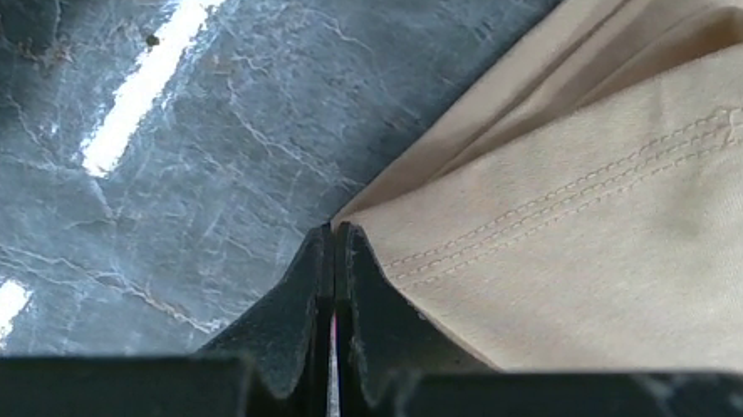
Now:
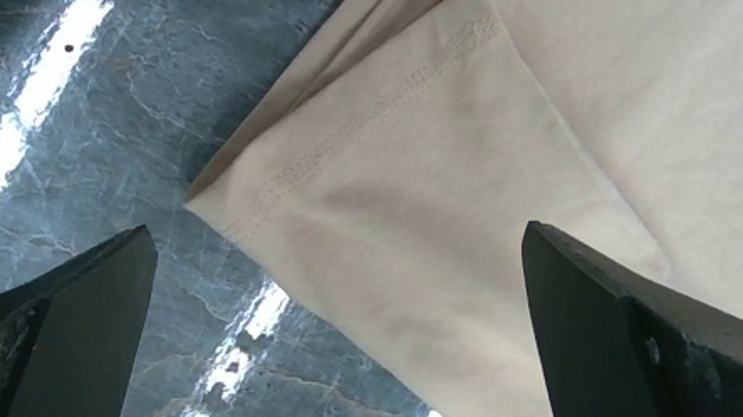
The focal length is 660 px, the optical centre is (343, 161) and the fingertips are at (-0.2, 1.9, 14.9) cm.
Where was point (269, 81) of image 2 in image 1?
[429, 108]
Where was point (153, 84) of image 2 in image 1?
[262, 98]
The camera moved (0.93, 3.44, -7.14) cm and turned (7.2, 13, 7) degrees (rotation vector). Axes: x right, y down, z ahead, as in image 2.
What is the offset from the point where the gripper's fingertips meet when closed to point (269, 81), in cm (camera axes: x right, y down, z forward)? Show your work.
Same point in image 1: (429, 108)
Lens distortion: small
Corrected for the turn = (429, 108) rotated by (-7.2, -13, -7) degrees = (277, 190)
Shift in y = 190 − 81 = 109 px
Pixels from centre = 190 − 161 = 29 px
Depth = (focal length × move down − pixels from centre × move ahead) / shift = (660 × 3.44 − 29 × (-7.14)) / 109 = (2270.4 − (-207.06)) / 109 = 2477.46 / 109 = 22.7 cm
Right of the camera = (x − centre x) × depth / focal length = (269 − 343) × 22.7 / 660 = -2.5 cm
Down from the camera = (y − centre y) × depth / focal length = (81 − 161) × 22.7 / 660 = -2.8 cm
Offset = (right, down, depth) − fingertips = (-2.5, -2.8, 22.7) − (-0.2, 1.9, 14.9) = (-2.3, -4.7, 7.8) cm
Between the fingers? no
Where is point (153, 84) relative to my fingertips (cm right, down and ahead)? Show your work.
Same point in image 1: (262, 98)
Lens distortion: small
Corrected for the turn = (262, 98) rotated by (-7.2, -13, -7) degrees = (101, 200)
Shift in y = 200 − 84 = 116 px
Pixels from centre = 200 − 161 = 39 px
Depth = (focal length × move down − pixels from centre × move ahead) / shift = (660 × 3.44 − 39 × (-7.14)) / 116 = (2270.4 − (-278.46)) / 116 = 2548.86 / 116 = 22.0 cm
Right of the camera = (x − centre x) × depth / focal length = (153 − 343) × 22.0 / 660 = -6.3 cm
Down from the camera = (y − centre y) × depth / focal length = (84 − 161) × 22.0 / 660 = -2.6 cm
Offset = (right, down, depth) − fingertips = (-6.3, -2.6, 22.0) − (-0.2, 1.9, 14.9) = (-6.1, -4.5, 7.1) cm
Between the fingers? no
